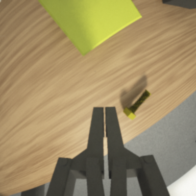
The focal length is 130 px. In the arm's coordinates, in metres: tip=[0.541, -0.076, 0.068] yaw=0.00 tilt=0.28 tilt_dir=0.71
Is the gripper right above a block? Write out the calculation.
Block: pixel (91, 19)
Where the gripper would land: (93, 87)
Gap right in the image: about -0.007 m
Gap up in the image: about 0.071 m
Image right, in the arm's axes = (cos(yaw), sin(yaw)) = (cos(0.00), sin(0.00)) = (1.000, 0.000)
Image up, in the arm's axes = (-sin(yaw), cos(yaw)) = (0.000, 1.000)
Move = gap right * image right + gap up * image up = -0.007 * (1.000, 0.000) + 0.071 * (0.000, 1.000) = (-0.007, 0.071) m
Goal = tip + move = (0.541, -0.076) + (-0.007, 0.071) = (0.534, -0.005) m
Length of the move = sqrt((-0.007)^2 + 0.071^2) = 0.071 m
Lined up (within 0.02 m)? 0.071 >= 0.02, so no
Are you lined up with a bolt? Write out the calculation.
Bolt: pixel (137, 105)
Where the gripper would land: (93, 87)
Gap right in the image: about 0.057 m
Gap up in the image: about -0.026 m
Image right, in the arm's axes = (cos(yaw), sin(yaw)) = (cos(0.00), sin(0.00)) = (1.000, 0.000)
Image up, in the arm's axes = (-sin(yaw), cos(yaw)) = (0.000, 1.000)
Move = gap right * image right + gap up * image up = 0.057 * (1.000, 0.000) + (-0.026) * (0.000, 1.000) = (0.057, -0.026) m
Goal = tip + move = (0.541, -0.076) + (0.057, -0.026) = (0.598, -0.102) m
Length of the move = sqrt(0.057^2 + (-0.026)^2) = 0.063 m
Lined up (within 0.02 m)? 0.063 >= 0.02, so no
